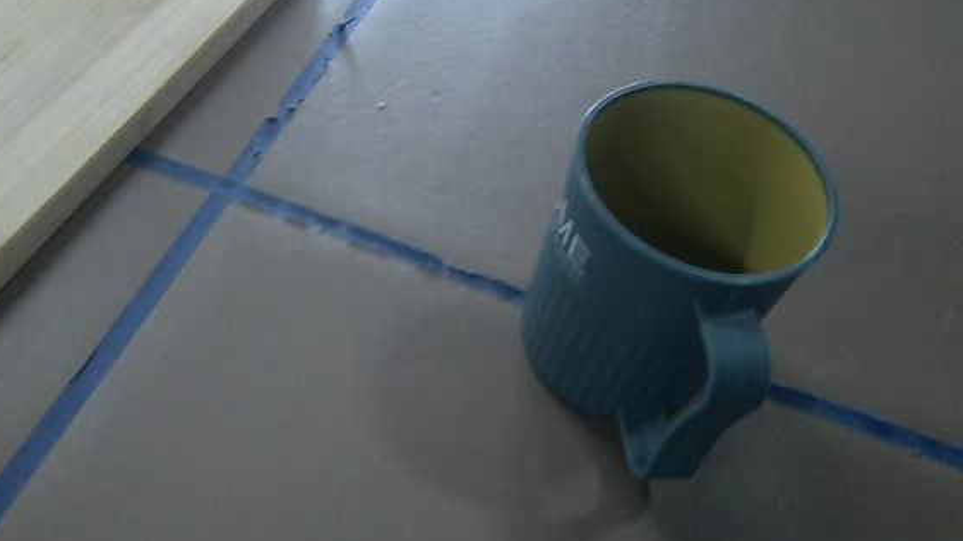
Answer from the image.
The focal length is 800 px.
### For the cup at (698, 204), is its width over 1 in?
Yep.

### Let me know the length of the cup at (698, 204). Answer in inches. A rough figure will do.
About 5 in.

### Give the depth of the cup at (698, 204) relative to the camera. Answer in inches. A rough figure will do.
About 12 in.

